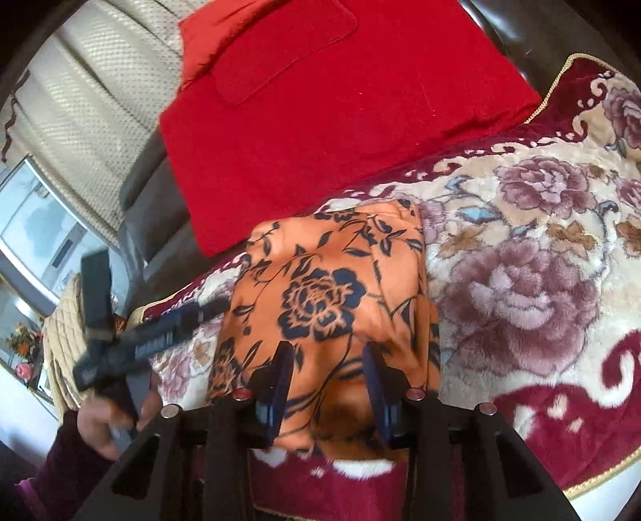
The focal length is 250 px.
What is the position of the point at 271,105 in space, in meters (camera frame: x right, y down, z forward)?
(-0.121, -0.393, 0.442)

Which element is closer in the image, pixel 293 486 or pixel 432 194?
pixel 293 486

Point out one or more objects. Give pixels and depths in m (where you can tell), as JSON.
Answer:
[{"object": "pale curtain", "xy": [80, 100]}, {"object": "floral blanket", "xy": [521, 281], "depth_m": 0.143}]

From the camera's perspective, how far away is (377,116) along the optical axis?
37.8cm

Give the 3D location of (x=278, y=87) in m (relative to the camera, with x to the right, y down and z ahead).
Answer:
(-0.105, -0.429, 0.418)

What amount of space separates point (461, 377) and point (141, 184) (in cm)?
109.8

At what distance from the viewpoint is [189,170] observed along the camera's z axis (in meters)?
0.561

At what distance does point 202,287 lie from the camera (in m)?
0.495

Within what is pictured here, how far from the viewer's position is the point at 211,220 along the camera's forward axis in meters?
0.607

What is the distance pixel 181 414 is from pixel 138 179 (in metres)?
1.051

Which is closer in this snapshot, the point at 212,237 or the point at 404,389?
the point at 404,389

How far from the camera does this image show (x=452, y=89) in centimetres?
29.9

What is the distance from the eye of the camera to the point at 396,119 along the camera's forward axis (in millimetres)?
364

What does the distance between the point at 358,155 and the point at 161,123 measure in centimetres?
63.3

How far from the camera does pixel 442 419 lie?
2.42 inches

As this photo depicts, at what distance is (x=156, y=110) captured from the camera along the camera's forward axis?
0.642m

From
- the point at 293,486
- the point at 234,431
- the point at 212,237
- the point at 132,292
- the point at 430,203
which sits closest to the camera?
the point at 234,431

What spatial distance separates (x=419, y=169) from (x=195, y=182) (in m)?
0.564
